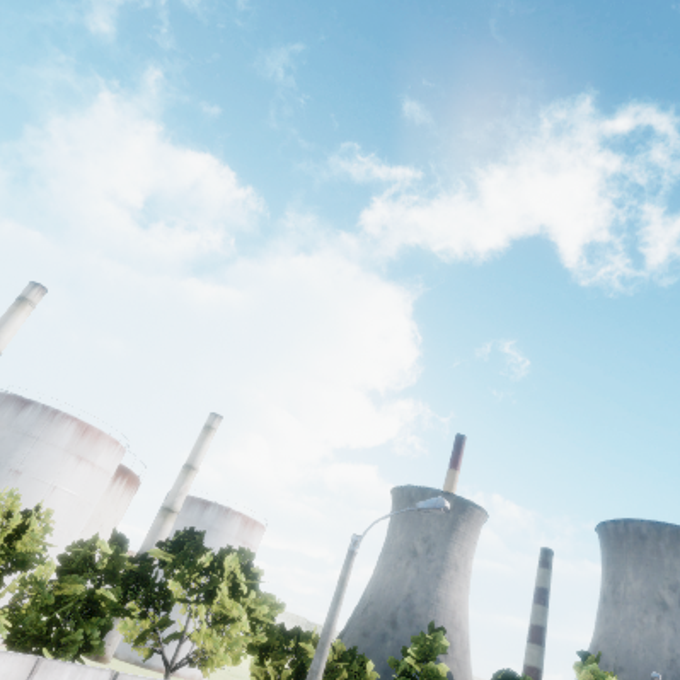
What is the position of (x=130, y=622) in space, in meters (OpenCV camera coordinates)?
(-9.92, 13.80, 28.52)

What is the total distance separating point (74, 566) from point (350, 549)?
15.6 meters

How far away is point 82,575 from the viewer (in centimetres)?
2521

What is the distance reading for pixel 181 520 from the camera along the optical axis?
67509 millimetres

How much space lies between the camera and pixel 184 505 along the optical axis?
225 feet

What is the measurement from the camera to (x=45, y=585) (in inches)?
791

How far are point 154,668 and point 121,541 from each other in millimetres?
43514

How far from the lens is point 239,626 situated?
1103 inches

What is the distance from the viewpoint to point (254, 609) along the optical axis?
29.6 metres

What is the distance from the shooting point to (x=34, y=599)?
19.9 m

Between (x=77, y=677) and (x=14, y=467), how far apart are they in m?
34.2

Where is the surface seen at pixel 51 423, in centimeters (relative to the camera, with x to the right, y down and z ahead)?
(-2436, 719, 5074)

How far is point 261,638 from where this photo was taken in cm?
2958

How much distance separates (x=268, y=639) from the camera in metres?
32.2

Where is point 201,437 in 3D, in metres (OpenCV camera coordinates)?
(-15.09, 11.05, 64.79)
